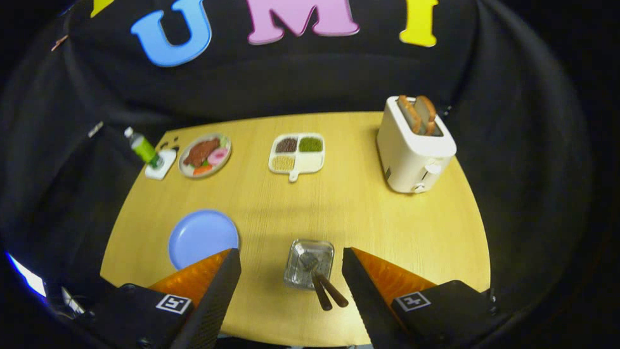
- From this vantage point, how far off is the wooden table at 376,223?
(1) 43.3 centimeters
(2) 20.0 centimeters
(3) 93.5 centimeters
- 1
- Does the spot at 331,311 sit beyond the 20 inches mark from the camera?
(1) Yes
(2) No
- 2
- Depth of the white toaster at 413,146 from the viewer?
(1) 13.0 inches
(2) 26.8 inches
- 1
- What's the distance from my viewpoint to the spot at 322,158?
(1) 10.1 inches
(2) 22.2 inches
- 2
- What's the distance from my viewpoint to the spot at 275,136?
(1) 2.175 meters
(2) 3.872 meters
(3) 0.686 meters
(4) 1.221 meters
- 3
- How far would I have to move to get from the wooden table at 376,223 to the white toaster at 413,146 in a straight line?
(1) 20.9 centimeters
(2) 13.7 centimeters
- 1
